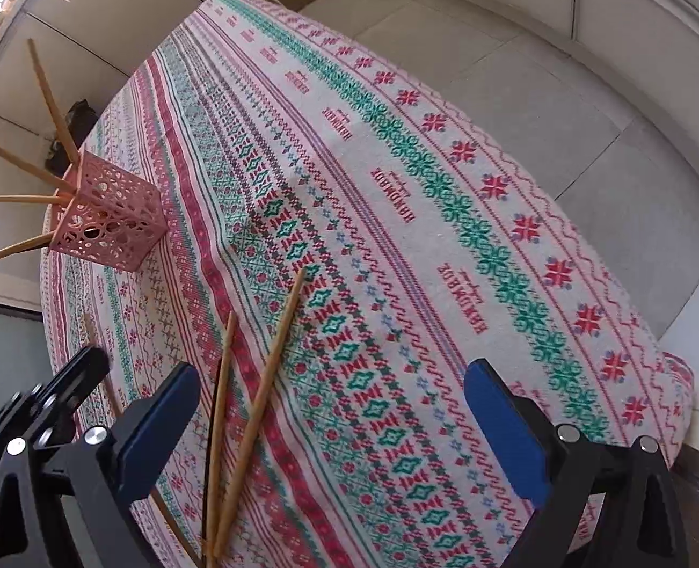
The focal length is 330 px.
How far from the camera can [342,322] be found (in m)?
0.186

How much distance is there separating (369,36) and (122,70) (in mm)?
943

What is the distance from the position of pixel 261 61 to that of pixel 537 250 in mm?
296

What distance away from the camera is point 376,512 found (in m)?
0.156

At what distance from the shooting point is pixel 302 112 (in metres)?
0.227

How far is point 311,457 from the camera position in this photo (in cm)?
17.8

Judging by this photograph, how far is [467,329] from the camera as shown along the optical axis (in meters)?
0.159

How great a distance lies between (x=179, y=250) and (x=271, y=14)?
0.292m

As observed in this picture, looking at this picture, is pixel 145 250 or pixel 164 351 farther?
pixel 145 250

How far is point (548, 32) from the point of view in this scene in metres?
0.400

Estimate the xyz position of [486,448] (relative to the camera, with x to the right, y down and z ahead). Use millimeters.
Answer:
(69, 83, 141)

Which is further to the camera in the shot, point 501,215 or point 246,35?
point 246,35

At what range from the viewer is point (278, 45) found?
26.0 centimetres

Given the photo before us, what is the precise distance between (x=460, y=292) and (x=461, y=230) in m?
0.034

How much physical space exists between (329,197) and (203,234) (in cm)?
11.5

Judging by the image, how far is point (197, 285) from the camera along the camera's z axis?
23.7 centimetres

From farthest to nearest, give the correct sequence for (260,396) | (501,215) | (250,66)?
(250,66) > (260,396) > (501,215)

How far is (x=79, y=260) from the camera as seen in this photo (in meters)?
0.342

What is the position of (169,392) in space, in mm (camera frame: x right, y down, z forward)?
(-54, 33, 86)

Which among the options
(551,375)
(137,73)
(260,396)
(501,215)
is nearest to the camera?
(551,375)

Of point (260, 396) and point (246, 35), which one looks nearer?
point (260, 396)

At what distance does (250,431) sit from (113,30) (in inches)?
52.07

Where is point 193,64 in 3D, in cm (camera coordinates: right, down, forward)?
(-20.0, -28.6, 32.4)
